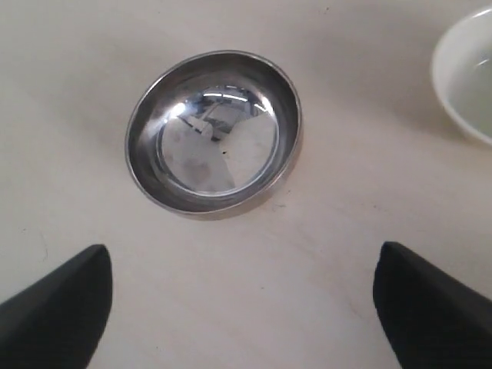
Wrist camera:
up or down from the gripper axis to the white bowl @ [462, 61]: up
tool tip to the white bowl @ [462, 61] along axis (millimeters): 213
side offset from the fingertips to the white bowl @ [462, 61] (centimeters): right by 17.7
